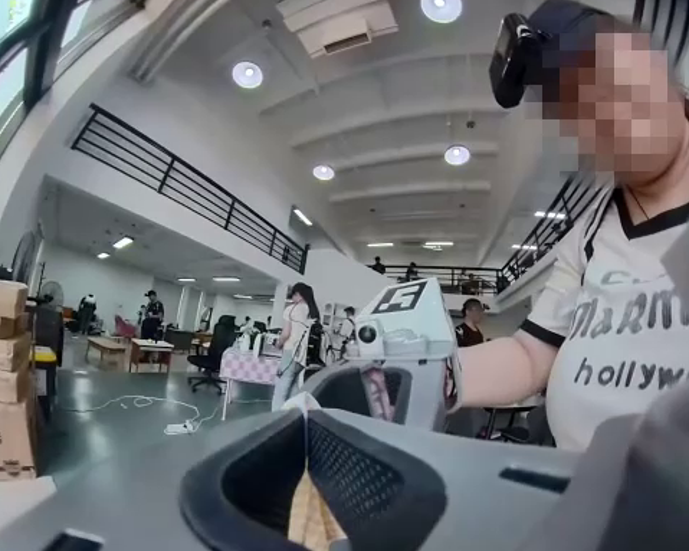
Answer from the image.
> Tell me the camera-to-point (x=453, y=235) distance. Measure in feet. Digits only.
29.3
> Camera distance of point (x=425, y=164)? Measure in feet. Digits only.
20.1
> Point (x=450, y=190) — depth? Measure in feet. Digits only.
21.6
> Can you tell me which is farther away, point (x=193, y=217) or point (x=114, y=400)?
point (x=193, y=217)
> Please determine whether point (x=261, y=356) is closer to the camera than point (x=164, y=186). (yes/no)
Yes
